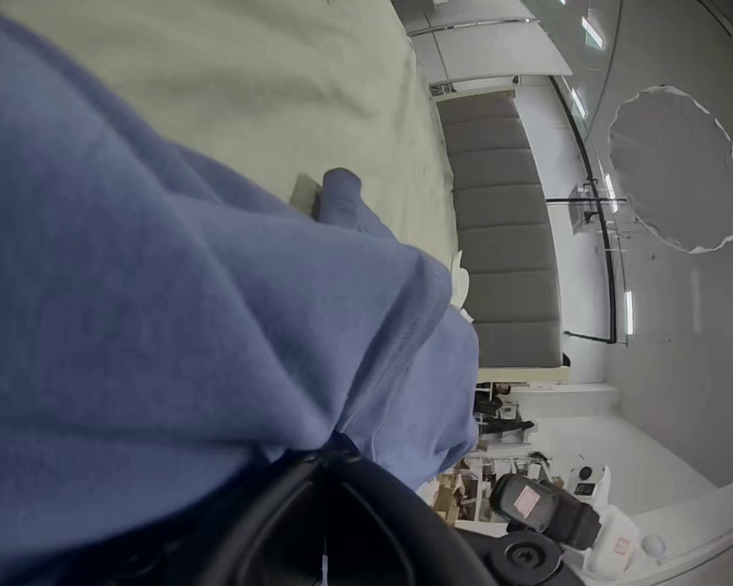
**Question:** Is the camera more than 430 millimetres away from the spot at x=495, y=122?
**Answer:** Yep.

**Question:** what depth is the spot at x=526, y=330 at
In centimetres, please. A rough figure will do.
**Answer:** Approximately 86 centimetres.

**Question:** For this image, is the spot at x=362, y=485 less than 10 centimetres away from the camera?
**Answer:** Yep.

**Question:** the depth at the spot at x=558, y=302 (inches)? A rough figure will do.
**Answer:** Approximately 33 inches.

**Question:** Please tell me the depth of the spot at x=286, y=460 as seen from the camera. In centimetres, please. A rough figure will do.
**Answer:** Approximately 8 centimetres.

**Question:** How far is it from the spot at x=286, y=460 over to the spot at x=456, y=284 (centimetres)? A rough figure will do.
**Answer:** Approximately 67 centimetres.

